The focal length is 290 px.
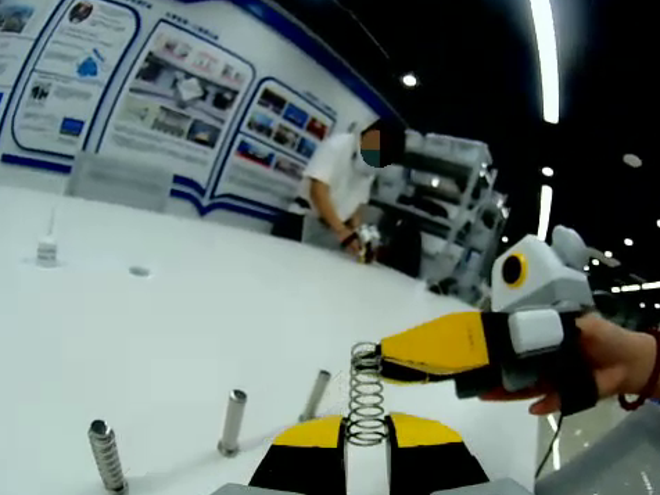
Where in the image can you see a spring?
(368,391)

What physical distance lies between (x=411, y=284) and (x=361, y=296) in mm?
752

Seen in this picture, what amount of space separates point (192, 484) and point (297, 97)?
2758 mm

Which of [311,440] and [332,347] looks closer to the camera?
[311,440]

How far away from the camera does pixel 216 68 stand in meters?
1.809

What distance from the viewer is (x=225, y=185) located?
2292mm

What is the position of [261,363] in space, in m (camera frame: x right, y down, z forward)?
(-0.082, 0.132, 0.314)

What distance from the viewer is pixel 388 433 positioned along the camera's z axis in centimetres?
8.5

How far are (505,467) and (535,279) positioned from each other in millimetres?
237

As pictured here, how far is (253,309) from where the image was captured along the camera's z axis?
45.9 centimetres

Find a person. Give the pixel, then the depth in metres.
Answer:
(339, 193), 1.617 metres

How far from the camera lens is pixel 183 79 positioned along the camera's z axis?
1.675 meters

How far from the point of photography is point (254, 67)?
6.604 feet

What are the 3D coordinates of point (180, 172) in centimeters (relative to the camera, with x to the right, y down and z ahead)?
(-113.1, -58.4, 197.7)

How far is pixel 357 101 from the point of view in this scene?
2.933 metres

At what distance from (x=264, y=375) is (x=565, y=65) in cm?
296.2

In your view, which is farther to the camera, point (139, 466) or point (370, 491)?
point (370, 491)

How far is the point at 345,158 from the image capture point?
1.561 metres

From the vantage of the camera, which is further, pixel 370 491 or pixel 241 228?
pixel 241 228
